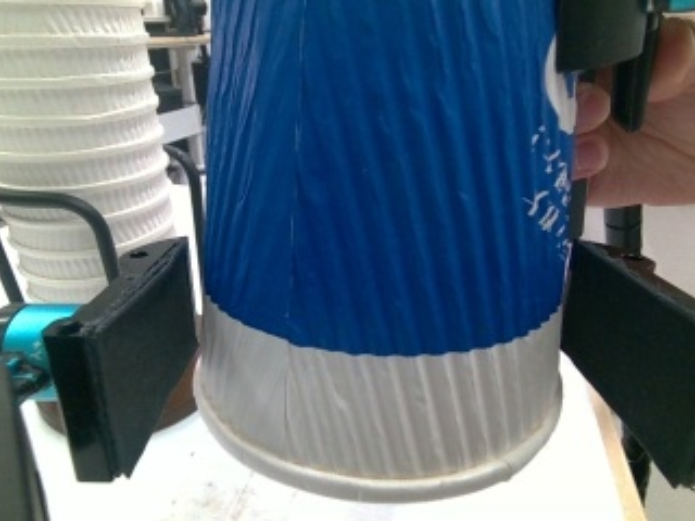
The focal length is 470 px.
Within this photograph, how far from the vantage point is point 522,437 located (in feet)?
0.28

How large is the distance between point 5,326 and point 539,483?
228 mm

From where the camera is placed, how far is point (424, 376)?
75 millimetres

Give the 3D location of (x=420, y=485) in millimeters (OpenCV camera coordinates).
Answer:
(12, 37, 78)

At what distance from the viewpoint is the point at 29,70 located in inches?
7.07

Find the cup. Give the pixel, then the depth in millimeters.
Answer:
(385, 218), 69 millimeters

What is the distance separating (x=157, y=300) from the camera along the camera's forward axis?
82mm

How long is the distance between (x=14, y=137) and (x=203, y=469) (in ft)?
0.56

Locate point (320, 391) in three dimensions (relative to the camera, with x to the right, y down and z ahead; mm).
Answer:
(-4, 21, 76)

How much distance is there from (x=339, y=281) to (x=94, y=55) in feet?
0.58

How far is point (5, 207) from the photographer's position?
20.4cm

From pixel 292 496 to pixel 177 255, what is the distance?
0.16 metres

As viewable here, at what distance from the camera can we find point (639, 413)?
7.8cm

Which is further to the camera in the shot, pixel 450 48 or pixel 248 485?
pixel 248 485

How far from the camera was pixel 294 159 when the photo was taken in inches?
2.68

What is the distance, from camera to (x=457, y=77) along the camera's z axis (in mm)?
64

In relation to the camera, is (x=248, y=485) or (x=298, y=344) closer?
(x=298, y=344)

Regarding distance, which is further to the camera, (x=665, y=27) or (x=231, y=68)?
(x=665, y=27)
